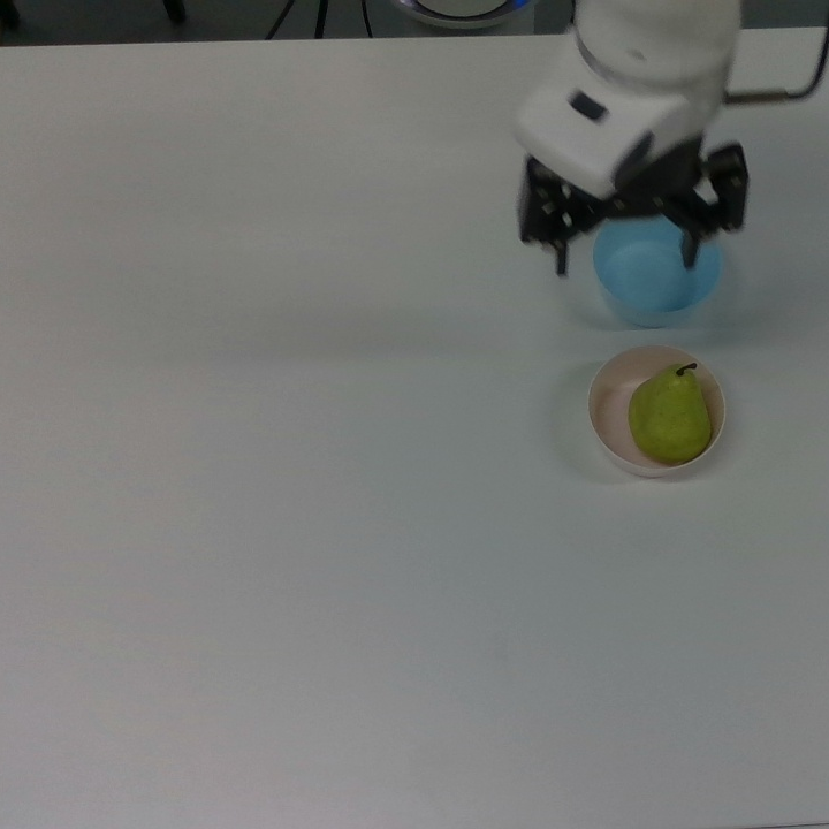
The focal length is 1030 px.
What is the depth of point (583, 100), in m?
0.543
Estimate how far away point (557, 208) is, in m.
0.698
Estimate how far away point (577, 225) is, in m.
0.675
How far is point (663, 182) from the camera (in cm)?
61.4
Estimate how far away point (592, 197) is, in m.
0.660
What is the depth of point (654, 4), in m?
0.489
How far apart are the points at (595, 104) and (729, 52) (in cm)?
7.5
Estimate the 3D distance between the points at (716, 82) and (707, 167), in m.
0.109
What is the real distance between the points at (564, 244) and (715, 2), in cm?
23.2
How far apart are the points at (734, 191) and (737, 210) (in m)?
0.019
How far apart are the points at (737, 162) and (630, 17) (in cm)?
17.4
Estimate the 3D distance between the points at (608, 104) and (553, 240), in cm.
16.4
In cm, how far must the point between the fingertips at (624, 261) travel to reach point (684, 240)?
4.5
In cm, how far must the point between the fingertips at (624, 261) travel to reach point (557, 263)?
5.1
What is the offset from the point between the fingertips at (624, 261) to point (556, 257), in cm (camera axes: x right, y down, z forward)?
-4.9, 0.0, -2.1
